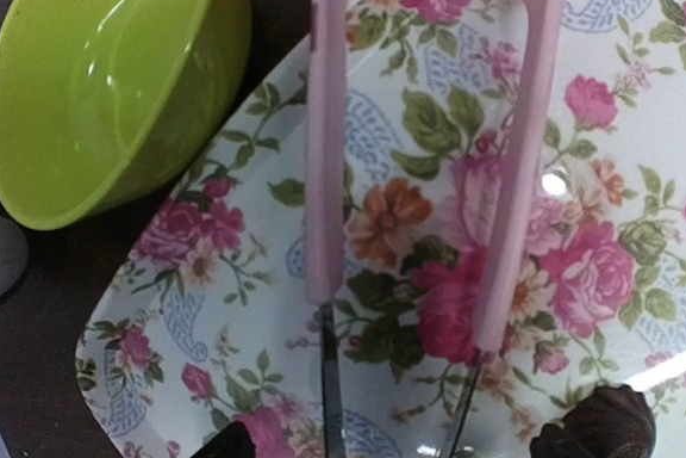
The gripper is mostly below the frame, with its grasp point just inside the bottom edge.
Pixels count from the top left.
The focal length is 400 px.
Operator: how do i move the hand so it points straight at the chocolate @ (x=612, y=425), left/right and up/down
Give it in centimetres.
Robot: Right: 5.8 cm, up: 0.6 cm
Operator: Which way should the end effector shift to line up with the flowered tray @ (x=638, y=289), left or right?
Robot: Right
Operator: Let me know the depth of the green bowl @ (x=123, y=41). Give it in centimetres.
Robot: 12.1 cm
Operator: in gripper frame, up/down to the green bowl? Give it in centimetres.
Robot: Up: 10.9 cm
